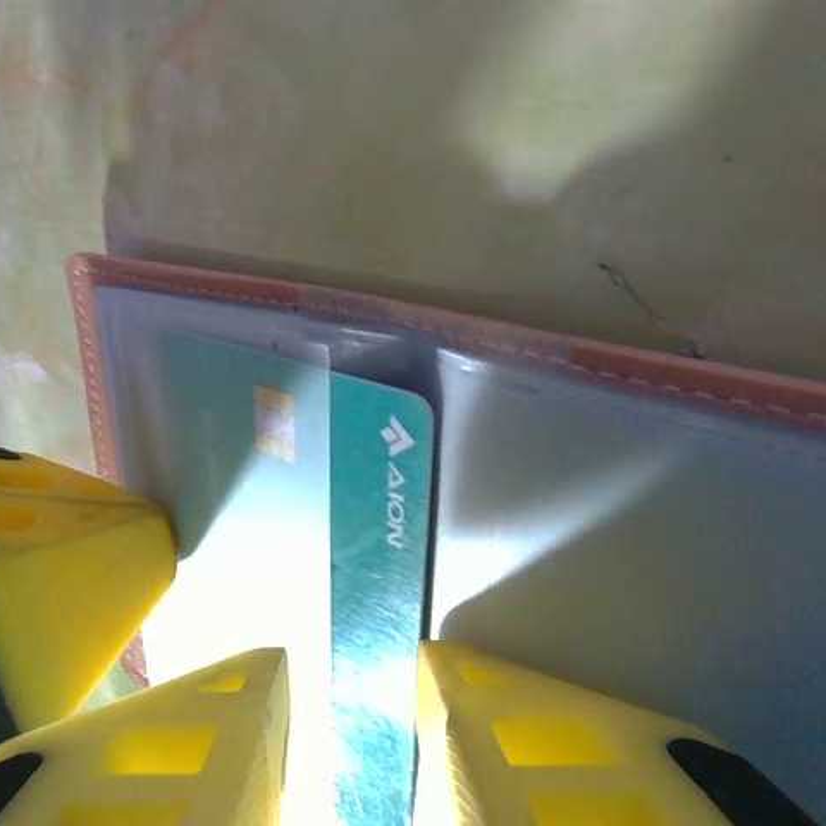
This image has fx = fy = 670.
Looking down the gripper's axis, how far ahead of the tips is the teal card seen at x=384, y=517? 1.2 centimeters
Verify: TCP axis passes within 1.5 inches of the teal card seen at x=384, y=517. yes
